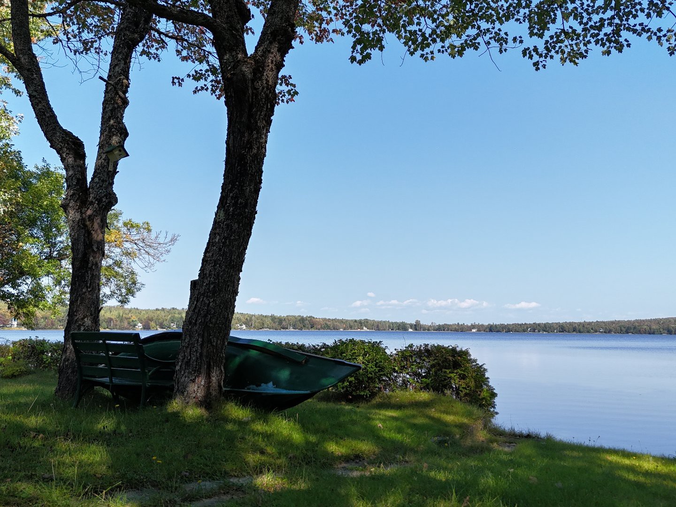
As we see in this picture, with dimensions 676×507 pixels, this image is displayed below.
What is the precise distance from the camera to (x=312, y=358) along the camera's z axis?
756cm

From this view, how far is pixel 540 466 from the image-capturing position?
211 inches

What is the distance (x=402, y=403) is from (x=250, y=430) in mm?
5055

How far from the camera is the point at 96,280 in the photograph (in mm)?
8086

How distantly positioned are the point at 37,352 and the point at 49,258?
7.93 metres

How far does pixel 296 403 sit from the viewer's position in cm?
707

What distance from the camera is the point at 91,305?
8000 mm

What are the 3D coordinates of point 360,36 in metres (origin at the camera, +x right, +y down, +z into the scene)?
(0.47, -4.56, 10.12)

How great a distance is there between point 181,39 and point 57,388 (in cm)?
851

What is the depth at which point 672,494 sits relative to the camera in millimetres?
4820

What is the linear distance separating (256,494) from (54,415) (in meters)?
3.54

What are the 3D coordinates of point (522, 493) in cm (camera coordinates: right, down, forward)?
(156, 202, 407)

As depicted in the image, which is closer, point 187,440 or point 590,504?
point 590,504

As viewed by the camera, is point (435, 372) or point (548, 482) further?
point (435, 372)

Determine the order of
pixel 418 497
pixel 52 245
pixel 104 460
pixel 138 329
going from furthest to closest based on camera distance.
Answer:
1. pixel 138 329
2. pixel 52 245
3. pixel 104 460
4. pixel 418 497

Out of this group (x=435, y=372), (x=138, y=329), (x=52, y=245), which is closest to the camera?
(x=435, y=372)

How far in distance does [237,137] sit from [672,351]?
67.8 metres

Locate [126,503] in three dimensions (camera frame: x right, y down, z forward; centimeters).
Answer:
(-172, 203, 391)

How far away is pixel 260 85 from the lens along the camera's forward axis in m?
6.97

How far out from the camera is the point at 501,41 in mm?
10914

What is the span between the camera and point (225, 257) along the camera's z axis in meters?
6.78

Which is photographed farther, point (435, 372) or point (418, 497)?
point (435, 372)

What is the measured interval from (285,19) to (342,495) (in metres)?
6.62
